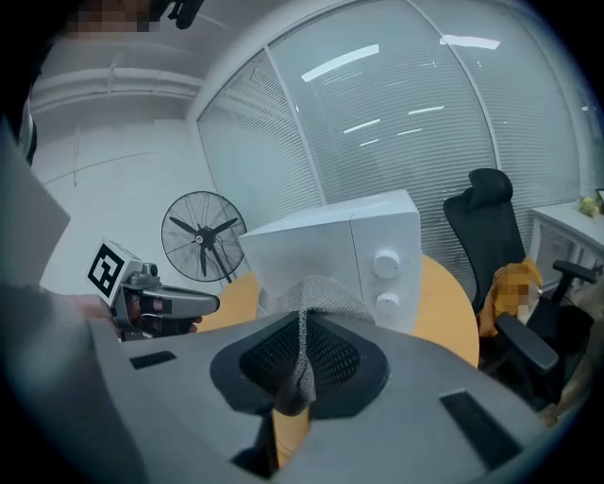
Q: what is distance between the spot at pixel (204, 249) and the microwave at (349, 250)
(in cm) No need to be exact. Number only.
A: 126
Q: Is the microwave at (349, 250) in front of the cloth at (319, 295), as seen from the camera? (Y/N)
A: N
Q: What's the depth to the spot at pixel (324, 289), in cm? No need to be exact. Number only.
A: 11
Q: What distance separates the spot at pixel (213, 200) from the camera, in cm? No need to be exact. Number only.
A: 103
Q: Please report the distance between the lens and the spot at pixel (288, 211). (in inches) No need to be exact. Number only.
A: 41
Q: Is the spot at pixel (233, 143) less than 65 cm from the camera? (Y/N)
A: N
